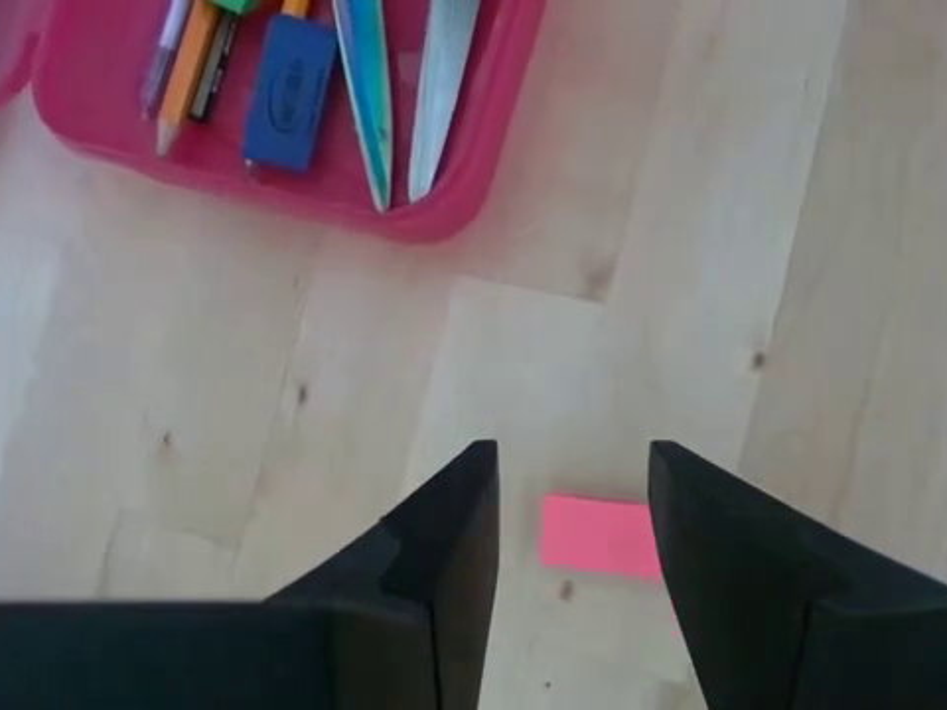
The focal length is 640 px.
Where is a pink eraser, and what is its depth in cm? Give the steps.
Position in the image: (598, 531)
Endpoints: (598, 570), (605, 501)
Span in the image = √((605 − 598)² + (570 − 501)²) = 69 px
Physical span ≈ 1.9 cm
Distance from the camera = focal length × physical span ÷ span in the image = 640 × 1.9 ÷ 69 = 17.6 cm
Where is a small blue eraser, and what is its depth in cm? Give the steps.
Position in the image: (300, 42)
Endpoints: (256, 86), (323, 101)
Span in the image = √((323 − 256)² + (101 − 86)²) = 69 px
Physical span ≈ 2.2 cm
Distance from the camera = focal length × physical span ÷ span in the image = 640 × 2.2 ÷ 69 = 20.4 cm
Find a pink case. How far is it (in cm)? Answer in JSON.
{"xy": [72, 46], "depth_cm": 19.2}
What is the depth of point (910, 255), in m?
0.17
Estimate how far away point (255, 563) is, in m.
0.20
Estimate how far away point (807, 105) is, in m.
0.18
